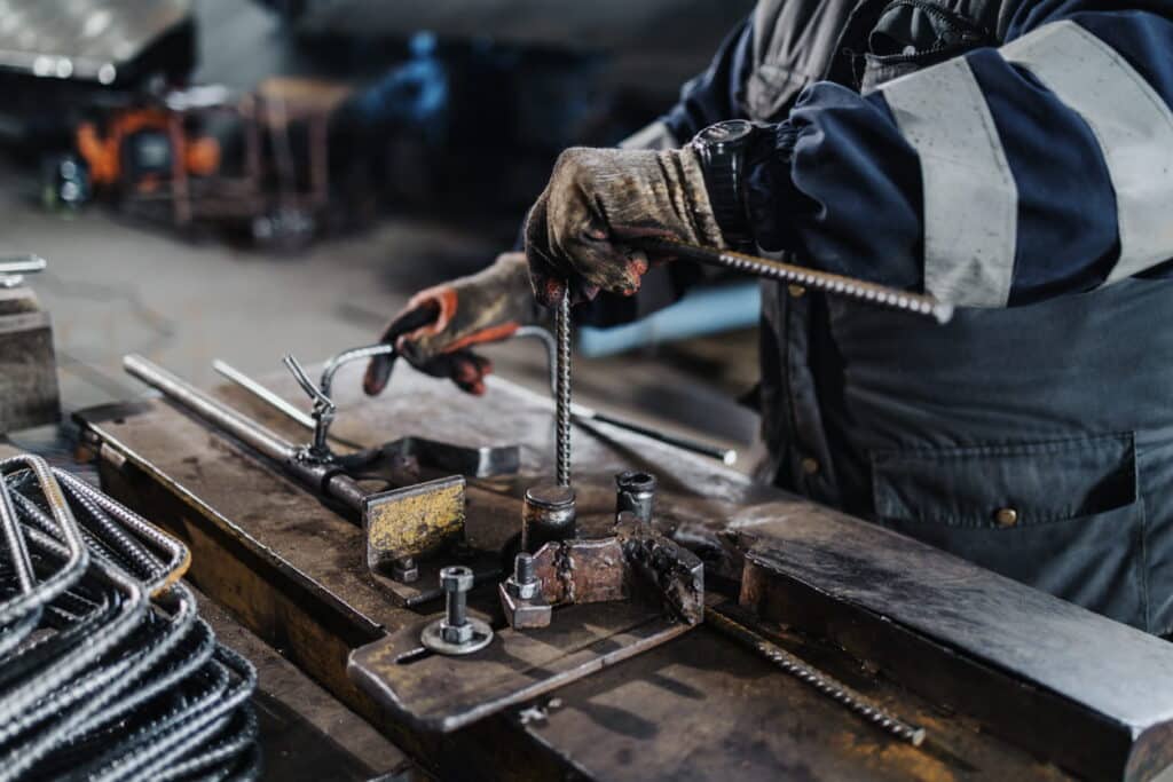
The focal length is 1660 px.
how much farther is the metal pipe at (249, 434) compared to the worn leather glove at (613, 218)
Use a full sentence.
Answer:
How much farther the metal pipe at (249, 434) is than the worn leather glove at (613, 218) from the camera: 18.9 centimetres.
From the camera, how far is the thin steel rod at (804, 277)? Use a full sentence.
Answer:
The distance from the camera to the thin steel rod at (804, 277) is 96.5 centimetres.
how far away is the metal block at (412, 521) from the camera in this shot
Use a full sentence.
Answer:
Measured from the camera, the metal block at (412, 521) is 109.0 centimetres away.
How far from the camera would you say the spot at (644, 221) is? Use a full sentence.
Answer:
In camera coordinates, the spot at (644, 221) has a depth of 106.4 centimetres.
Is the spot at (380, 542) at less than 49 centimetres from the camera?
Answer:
nope
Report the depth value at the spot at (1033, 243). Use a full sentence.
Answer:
The distance between the lens and the spot at (1033, 243) is 100.4 centimetres.
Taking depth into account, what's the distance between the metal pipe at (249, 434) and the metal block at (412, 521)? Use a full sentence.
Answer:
In the real scene, the metal pipe at (249, 434) and the metal block at (412, 521) are separated by 22.7 centimetres, point to point.
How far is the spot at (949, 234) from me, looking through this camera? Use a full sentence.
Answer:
In camera coordinates, the spot at (949, 234) has a depth of 99.8 centimetres.
